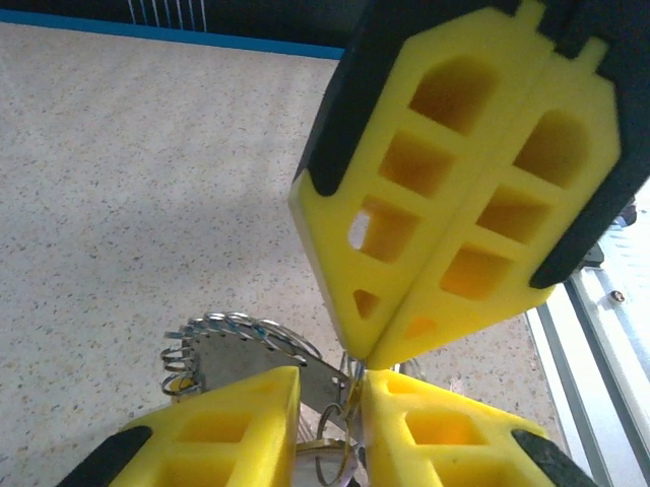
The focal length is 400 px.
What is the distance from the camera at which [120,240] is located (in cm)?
30.3

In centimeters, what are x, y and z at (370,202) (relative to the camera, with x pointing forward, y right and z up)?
(6.6, 0.8, 0.7)

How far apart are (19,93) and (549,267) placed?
54.7cm

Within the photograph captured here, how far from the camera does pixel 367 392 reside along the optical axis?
76 millimetres

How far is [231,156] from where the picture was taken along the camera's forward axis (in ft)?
1.26

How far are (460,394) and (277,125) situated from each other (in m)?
0.32

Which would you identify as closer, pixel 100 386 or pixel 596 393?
pixel 100 386

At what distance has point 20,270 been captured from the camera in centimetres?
27.7

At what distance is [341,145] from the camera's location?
59 millimetres

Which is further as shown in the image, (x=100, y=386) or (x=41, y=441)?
(x=100, y=386)

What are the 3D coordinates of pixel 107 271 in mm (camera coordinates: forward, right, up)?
(283, -157, -20)

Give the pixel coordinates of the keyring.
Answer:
[247,357]

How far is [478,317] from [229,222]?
277 mm

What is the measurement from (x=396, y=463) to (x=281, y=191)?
0.32 metres

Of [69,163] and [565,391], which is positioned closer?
[565,391]

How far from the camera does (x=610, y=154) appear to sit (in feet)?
0.20

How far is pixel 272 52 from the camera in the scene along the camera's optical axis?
22.34 inches

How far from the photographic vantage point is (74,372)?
23.2 cm
